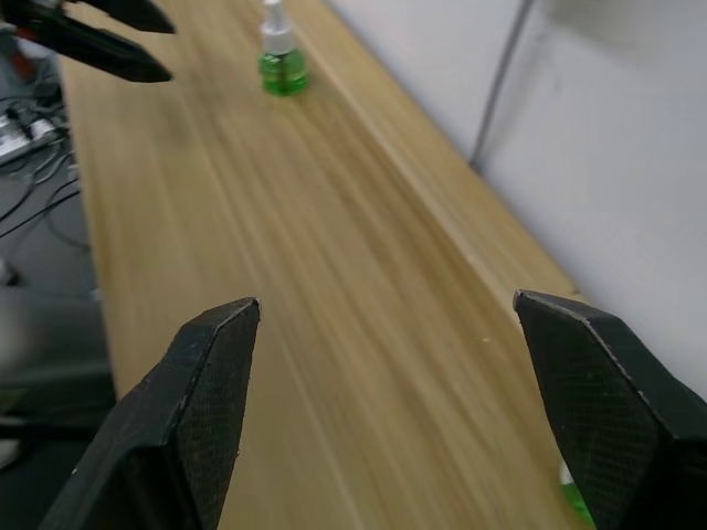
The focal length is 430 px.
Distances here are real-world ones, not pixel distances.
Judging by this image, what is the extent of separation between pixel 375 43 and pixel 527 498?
41.2 centimetres

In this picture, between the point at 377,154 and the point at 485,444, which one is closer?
the point at 485,444

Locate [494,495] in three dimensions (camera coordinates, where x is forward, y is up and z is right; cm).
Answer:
(22.7, -12.1, 7.3)

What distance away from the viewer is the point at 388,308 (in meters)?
0.284

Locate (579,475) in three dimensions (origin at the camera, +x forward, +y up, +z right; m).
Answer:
(0.075, -0.037, 0.039)

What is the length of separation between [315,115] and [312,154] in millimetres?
49

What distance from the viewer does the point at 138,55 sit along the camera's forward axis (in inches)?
11.94

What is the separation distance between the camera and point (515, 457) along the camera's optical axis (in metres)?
0.237

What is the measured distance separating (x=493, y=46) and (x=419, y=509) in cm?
28.7

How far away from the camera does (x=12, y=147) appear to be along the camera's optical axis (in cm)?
118.6

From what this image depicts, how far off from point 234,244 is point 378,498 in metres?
0.189

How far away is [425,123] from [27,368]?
0.358m

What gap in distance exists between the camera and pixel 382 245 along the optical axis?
1.017ft

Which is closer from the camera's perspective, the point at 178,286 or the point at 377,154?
the point at 178,286

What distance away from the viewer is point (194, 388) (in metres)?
0.065

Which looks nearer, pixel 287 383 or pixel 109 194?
pixel 287 383

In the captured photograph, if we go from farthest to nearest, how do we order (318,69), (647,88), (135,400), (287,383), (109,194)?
(318,69), (109,194), (287,383), (647,88), (135,400)

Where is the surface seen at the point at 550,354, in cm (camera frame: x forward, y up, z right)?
(8.8, -1.8, 4.0)

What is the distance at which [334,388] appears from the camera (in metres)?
0.257

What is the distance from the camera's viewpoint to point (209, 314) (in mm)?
90

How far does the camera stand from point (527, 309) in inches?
3.96

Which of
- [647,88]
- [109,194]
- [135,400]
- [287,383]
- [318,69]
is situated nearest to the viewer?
[135,400]

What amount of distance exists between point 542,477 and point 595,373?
0.197m
